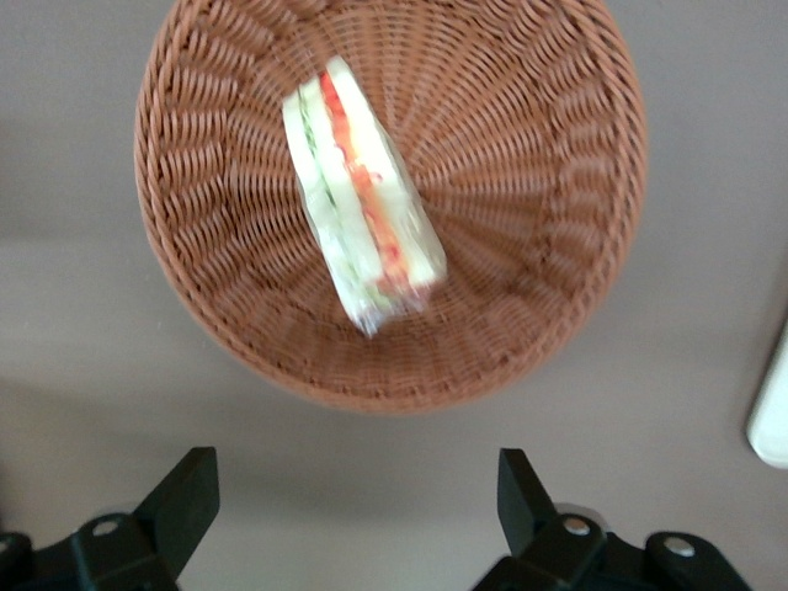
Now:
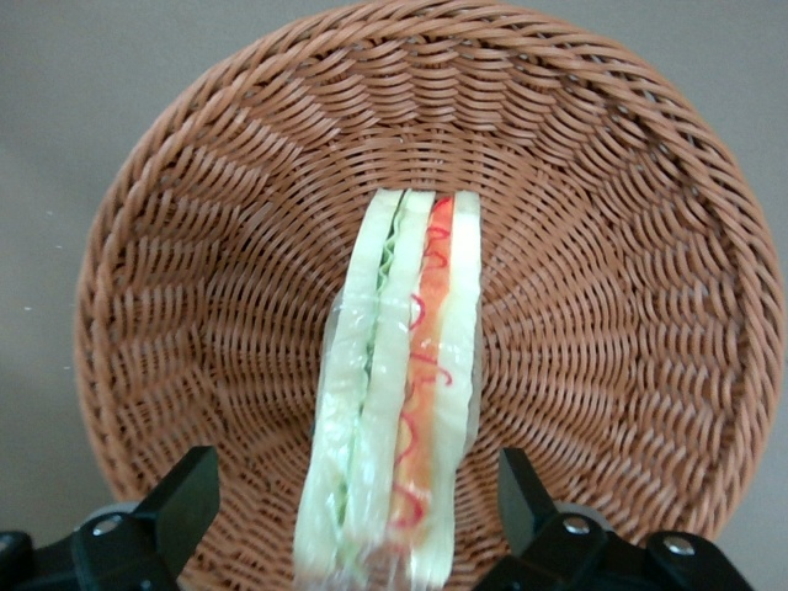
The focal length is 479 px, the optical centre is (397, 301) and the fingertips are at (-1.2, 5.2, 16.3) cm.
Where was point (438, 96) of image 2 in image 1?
[274, 11]
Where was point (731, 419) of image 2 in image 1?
[615, 155]
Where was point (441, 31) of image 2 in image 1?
out of view
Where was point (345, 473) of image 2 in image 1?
[348, 259]
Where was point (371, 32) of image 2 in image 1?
[200, 7]
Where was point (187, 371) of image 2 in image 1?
[264, 295]
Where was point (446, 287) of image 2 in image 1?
[348, 127]
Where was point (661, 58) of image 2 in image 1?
out of view
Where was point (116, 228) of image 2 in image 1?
[161, 232]
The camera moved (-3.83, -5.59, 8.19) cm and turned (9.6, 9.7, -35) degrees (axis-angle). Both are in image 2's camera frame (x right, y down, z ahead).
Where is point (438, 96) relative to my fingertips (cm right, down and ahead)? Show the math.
Same point in image 1: (274, 11)
Lens distortion: small
Without the rotation = (274, 11) rotated by (-9.6, -9.7, 35) degrees = (362, 63)
Parallax in x = 362 - 438 = -76 px
Pixels from centre = 362 - 397 = -35 px
Depth = (focal length × move right - pixels from centre × move ahead) / parallax = (479 × (-3.83) - (-35) × 8.19) / (-76) = (-1834.57 - (-286.65)) / (-76) = -1547.92 / (-76) = 20.4 cm
Right of the camera = (x - centre x) × depth / focal length = (438 - 397) × 20.4 / 479 = 1.7 cm
Down from the camera = (y - centre y) × depth / focal length = (96 - 301) × 20.4 / 479 = -8.7 cm
From the fingertips = (right, down, depth) - fingertips = (1.7, -8.7, 20.4) - (-1.2, 5.2, 16.3) = (2.9, -13.9, 4.1) cm
Between the fingers? no
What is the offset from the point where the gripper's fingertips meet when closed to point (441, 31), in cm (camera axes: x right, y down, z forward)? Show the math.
Same point in image 1: out of view, so can't triangulate
Depth ≈ 18.0 cm
Right of the camera ≈ 1.7 cm
Down from the camera ≈ -10.3 cm
From the fingertips = (right, down, depth) - fingertips = (1.7, -10.3, 18.0) - (-1.2, 5.2, 16.3) = (2.9, -15.5, 1.7) cm
Between the fingers? no
